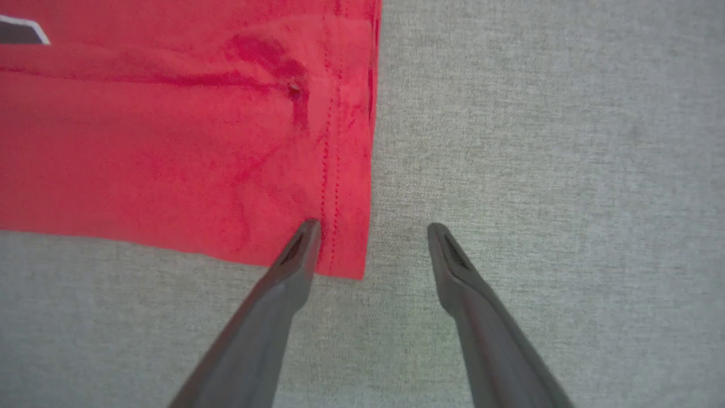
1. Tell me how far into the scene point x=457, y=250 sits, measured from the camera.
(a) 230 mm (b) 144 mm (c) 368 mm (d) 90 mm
(d)
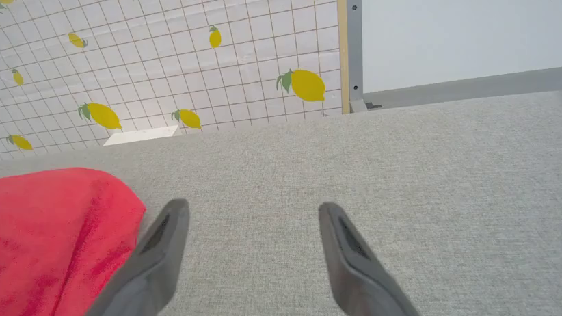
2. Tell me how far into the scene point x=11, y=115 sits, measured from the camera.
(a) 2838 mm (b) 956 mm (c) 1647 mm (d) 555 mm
(b)
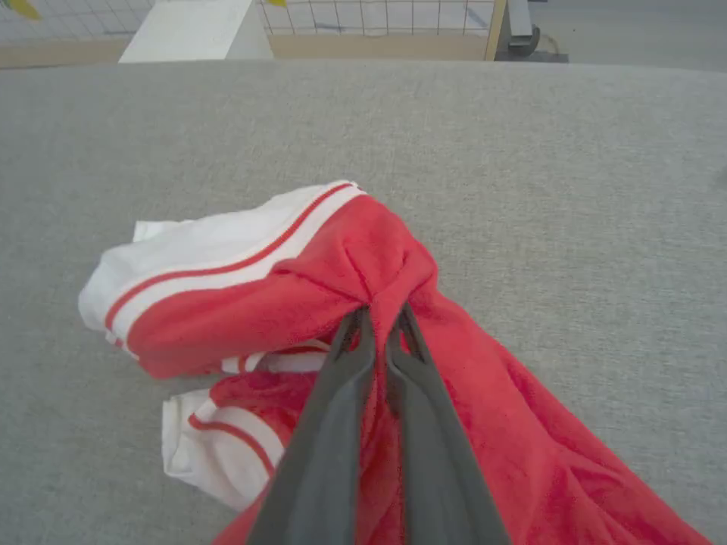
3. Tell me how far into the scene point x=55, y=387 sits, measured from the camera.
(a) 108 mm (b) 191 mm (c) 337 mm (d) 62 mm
(b)
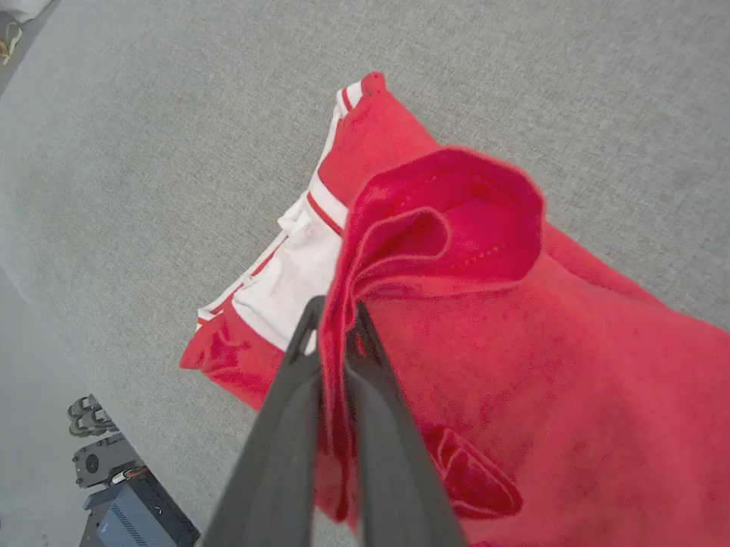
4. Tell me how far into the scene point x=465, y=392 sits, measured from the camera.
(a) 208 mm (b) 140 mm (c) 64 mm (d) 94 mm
(b)
